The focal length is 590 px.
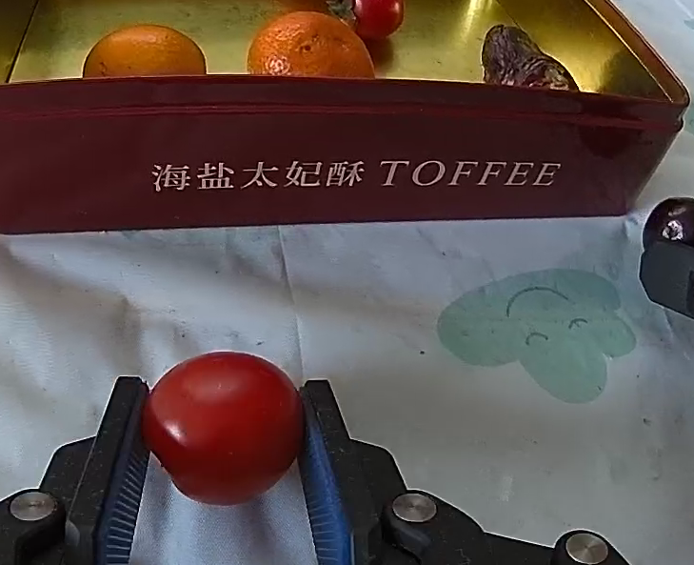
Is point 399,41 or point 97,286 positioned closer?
point 97,286

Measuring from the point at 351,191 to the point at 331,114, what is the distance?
0.095 ft

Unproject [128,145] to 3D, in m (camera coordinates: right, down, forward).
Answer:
(-0.053, -0.034, 0.134)

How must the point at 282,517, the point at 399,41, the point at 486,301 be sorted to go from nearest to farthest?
1. the point at 282,517
2. the point at 486,301
3. the point at 399,41

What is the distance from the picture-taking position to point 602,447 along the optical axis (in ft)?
0.485

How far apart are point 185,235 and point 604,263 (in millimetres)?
139

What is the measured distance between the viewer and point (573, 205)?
0.632 feet

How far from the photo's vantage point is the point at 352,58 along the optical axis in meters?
0.175

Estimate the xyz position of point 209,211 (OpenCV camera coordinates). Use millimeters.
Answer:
(-38, -20, 159)

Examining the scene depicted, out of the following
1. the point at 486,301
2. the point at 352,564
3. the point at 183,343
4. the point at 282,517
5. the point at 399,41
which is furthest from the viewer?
the point at 399,41

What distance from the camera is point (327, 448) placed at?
93mm

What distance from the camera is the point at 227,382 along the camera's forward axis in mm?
104

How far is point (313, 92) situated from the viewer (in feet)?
0.442

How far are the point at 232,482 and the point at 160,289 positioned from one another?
65mm

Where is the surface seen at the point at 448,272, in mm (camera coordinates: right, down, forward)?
(30, -3, 172)

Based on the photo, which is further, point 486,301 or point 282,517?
point 486,301

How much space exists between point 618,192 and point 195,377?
16.2cm

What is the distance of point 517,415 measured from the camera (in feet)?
0.487

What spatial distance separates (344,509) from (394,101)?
100mm

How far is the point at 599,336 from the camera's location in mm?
170

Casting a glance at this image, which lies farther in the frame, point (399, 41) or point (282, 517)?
point (399, 41)

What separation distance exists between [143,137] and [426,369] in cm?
9.3

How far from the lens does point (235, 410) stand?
0.101 meters
